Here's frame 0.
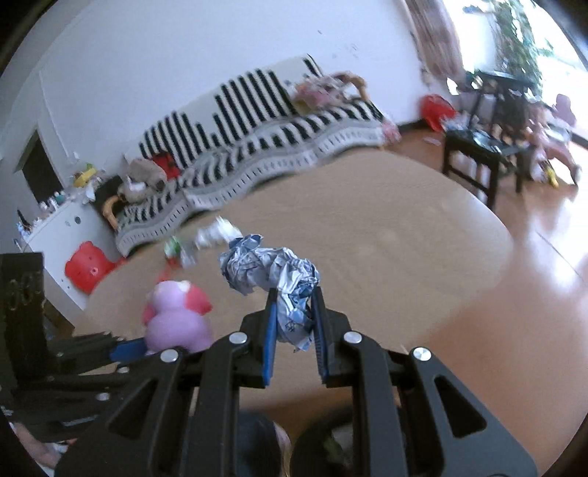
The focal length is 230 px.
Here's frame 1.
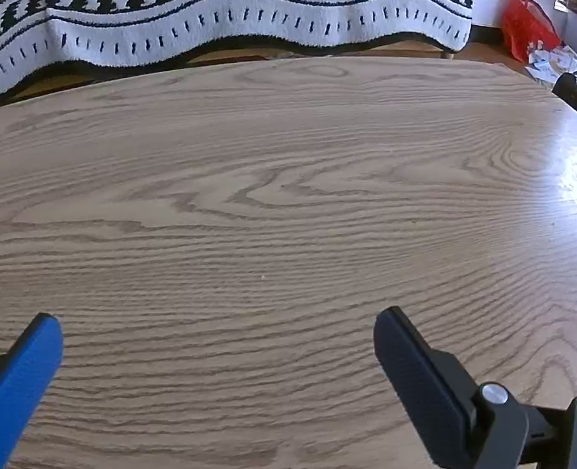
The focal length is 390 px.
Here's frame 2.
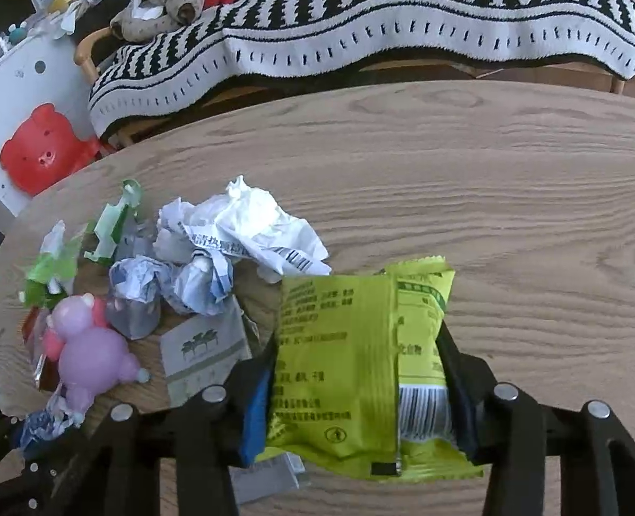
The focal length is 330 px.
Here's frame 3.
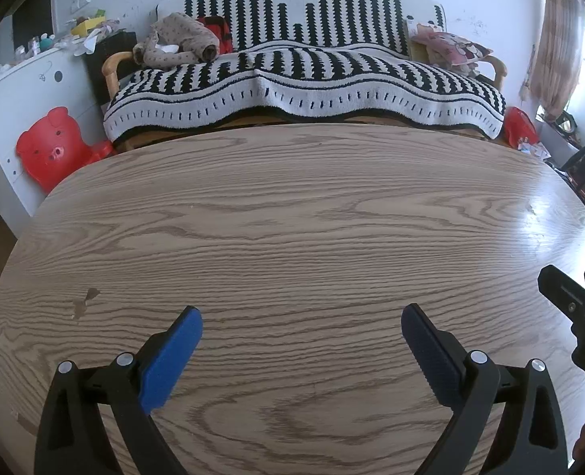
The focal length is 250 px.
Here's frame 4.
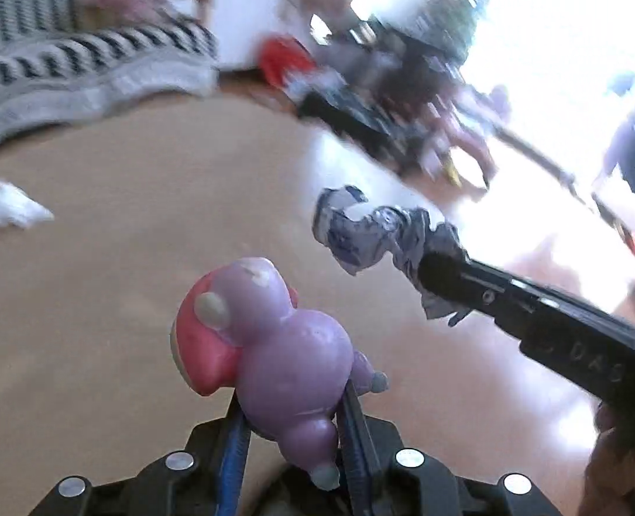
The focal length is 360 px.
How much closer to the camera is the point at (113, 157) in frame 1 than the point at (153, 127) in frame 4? 20.0 cm
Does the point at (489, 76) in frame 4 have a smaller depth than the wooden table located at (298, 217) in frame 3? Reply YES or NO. NO
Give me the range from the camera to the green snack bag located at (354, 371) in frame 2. ~8.5 cm
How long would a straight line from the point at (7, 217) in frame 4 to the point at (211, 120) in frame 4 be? ~33.5 cm
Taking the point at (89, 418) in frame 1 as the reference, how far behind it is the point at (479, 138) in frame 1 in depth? ~16.4 cm
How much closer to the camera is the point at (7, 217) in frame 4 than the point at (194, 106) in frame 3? 41.0 cm
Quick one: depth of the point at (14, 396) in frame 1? ~6.9 cm
